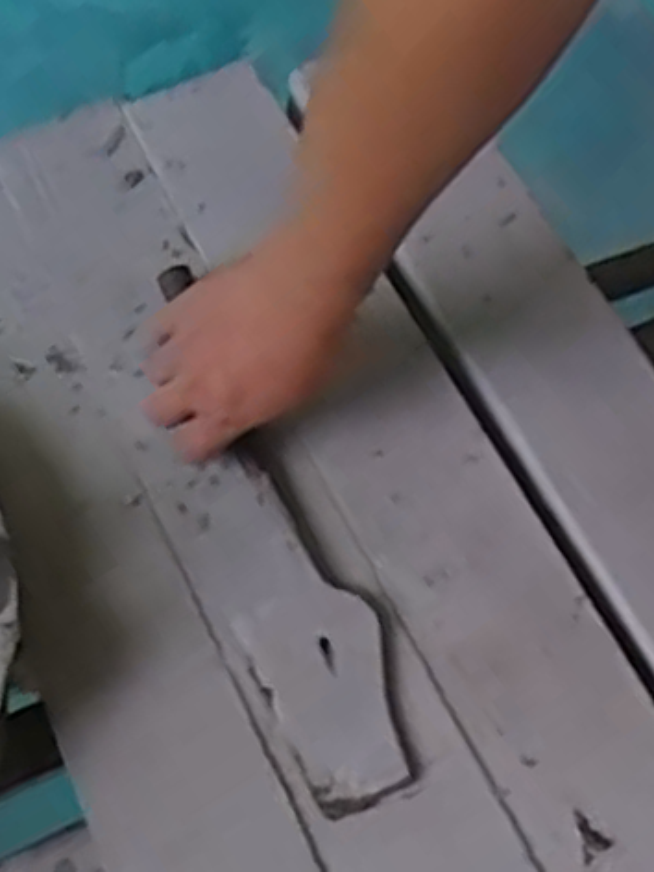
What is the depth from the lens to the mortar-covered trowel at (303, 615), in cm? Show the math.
Opposite edges: (209, 464), (390, 789)
True span across the line of sight ≈ 21.2 cm
Apparent span = √((390 − 209)² + (789 − 464)²) = 372 px
Focal length ≈ 1180 px
Depth = focal length × true span ÷ apparent span = 1180 × 21.2 ÷ 372 = 67.2 cm
